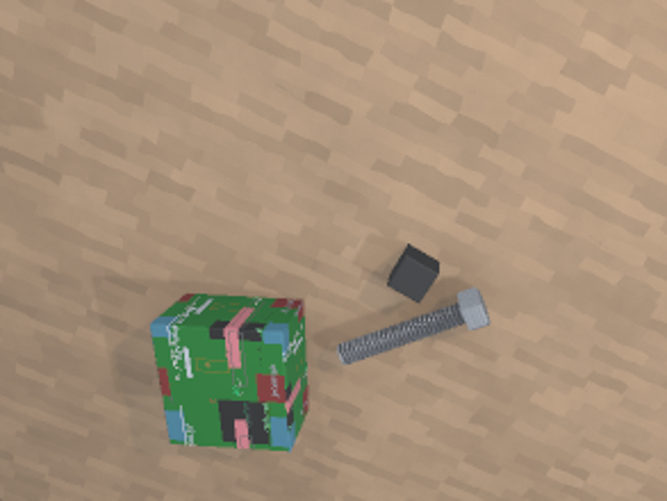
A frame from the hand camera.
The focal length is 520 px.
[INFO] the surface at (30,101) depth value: 36 cm
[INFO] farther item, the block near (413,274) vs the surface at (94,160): the surface at (94,160)
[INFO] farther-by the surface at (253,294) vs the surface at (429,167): 6 cm
